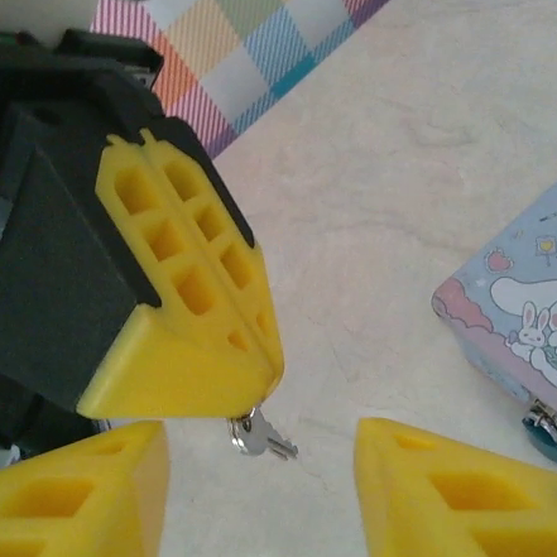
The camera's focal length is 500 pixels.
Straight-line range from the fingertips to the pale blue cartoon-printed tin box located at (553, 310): 24.8 centimetres.
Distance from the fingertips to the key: 3.3 centimetres.
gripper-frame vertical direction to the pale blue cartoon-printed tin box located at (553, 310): Down.
